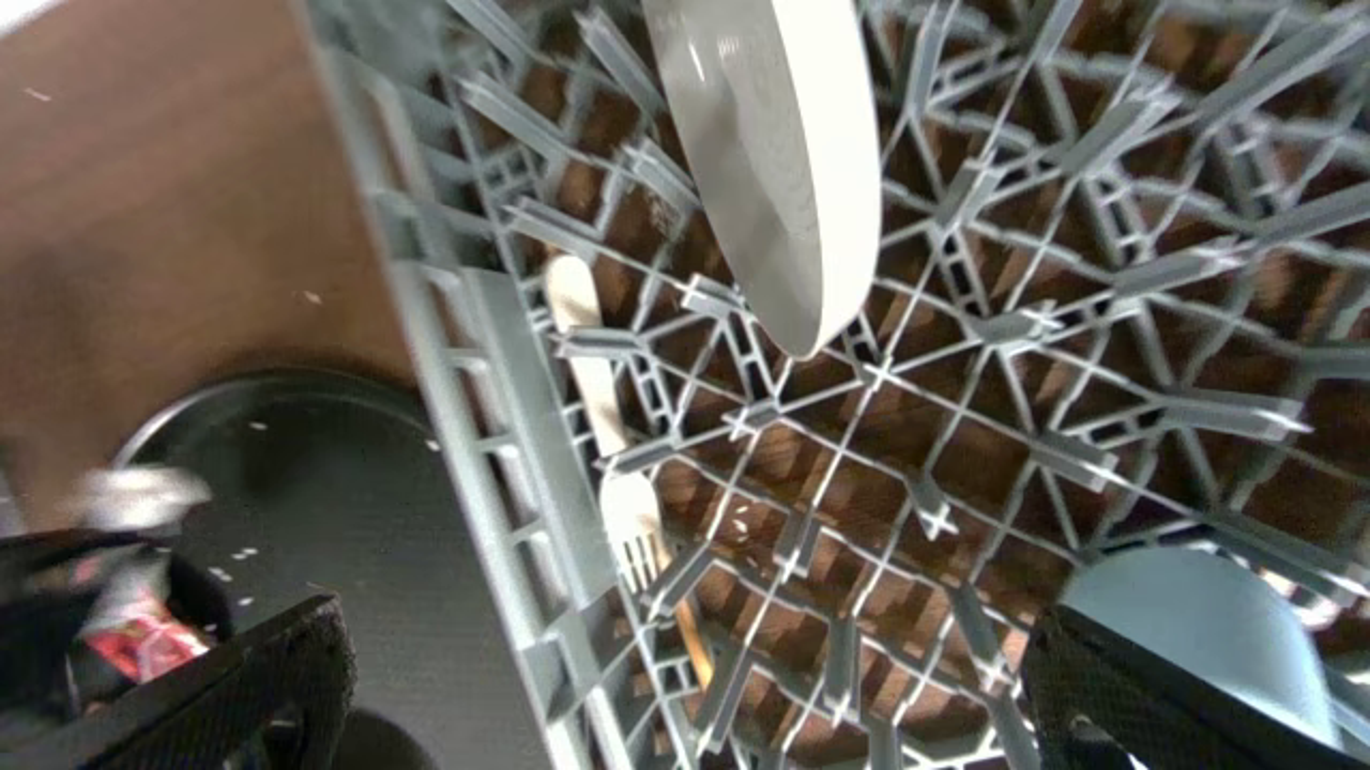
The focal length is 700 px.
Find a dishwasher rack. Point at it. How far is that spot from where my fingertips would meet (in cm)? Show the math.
Where the fingertips would meet: at (676, 637), depth ~ 9.5 cm
Dishwasher rack: at (467, 152), depth ~ 35.7 cm
Ahead = object depth - fingertip depth = 35.7 - 9.5 = 26.2 cm
Right of the fingertips ~ -10.8 cm
Down from the fingertips ~ -15.3 cm
Straight-line distance = sqrt(ahead**2 + right**2 + down**2) = sqrt(26.2**2 + (-10.8)**2 + (-15.3)**2) = 32.2 cm
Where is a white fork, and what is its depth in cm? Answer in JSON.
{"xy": [630, 505], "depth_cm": 33.4}
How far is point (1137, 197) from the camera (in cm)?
28.4
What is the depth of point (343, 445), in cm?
40.0
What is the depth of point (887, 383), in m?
0.312
